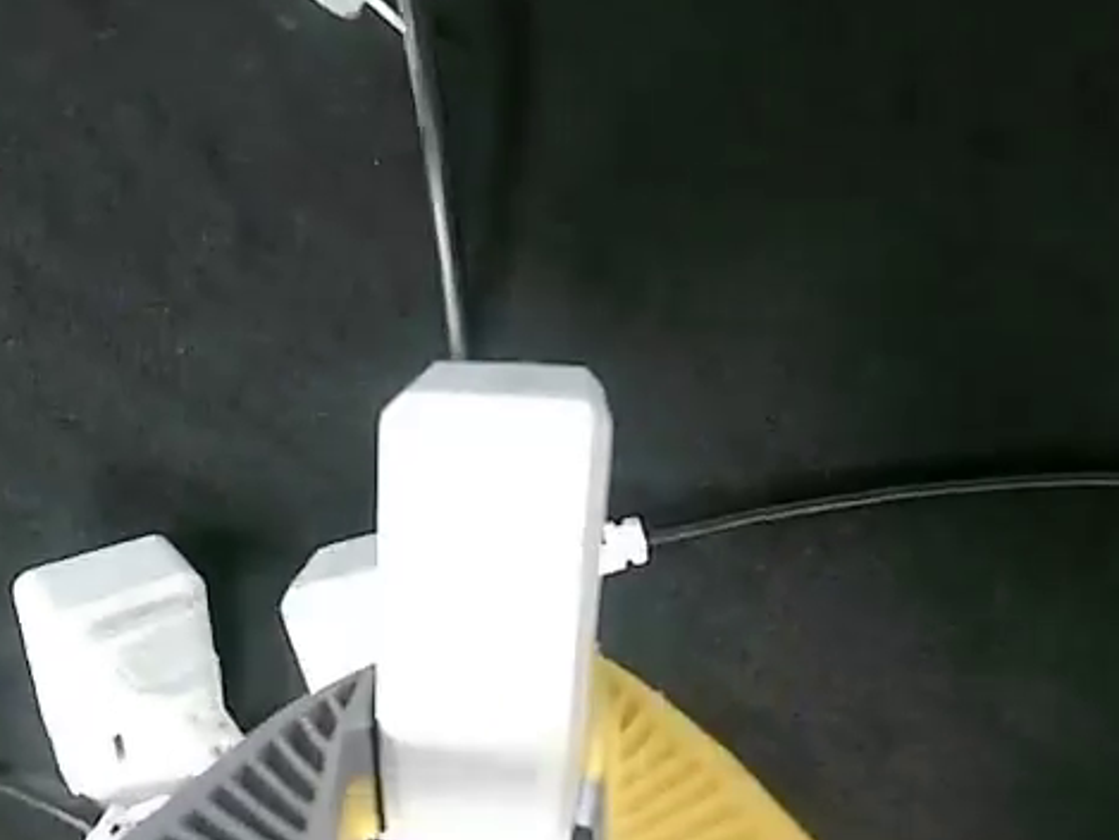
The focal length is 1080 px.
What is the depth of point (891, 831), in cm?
19.8
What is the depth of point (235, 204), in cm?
19.9
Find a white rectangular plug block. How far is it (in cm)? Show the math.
Pixel: (487, 604)
Edge pixels: (378, 630), (595, 633)
Size in the image = sqrt((595 - 378)^2 + (633 - 630)^2) = 217 px
Real size: about 2.4 cm
Distance from the camera = focal length * real size / size in the image = 1080 * 2.4 / 217 = 11.9 cm
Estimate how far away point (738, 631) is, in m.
0.196
